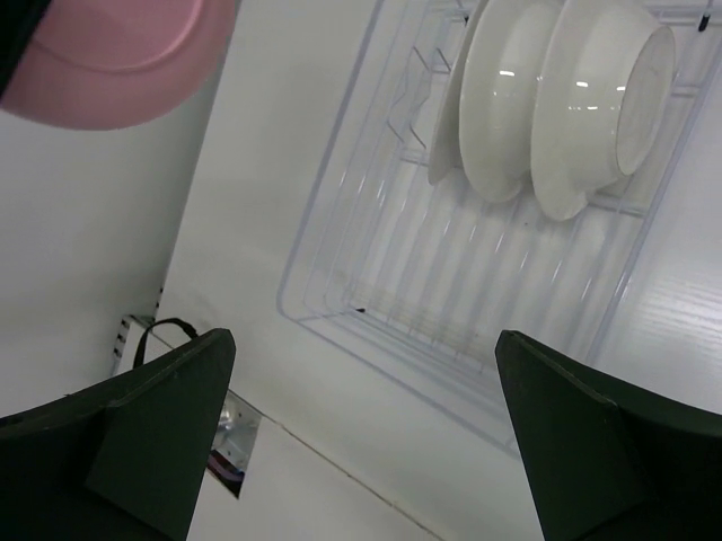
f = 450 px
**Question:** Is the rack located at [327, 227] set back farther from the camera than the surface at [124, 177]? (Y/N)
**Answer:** N

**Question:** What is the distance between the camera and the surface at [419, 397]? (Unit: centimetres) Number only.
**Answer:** 48.9

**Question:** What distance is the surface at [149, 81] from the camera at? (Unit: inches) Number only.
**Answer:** 10.4

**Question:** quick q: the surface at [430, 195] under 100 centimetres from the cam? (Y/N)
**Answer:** Y

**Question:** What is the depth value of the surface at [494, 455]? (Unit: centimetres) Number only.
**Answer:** 43.6

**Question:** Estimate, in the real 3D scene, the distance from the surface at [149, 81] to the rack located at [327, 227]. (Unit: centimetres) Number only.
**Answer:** 33.6

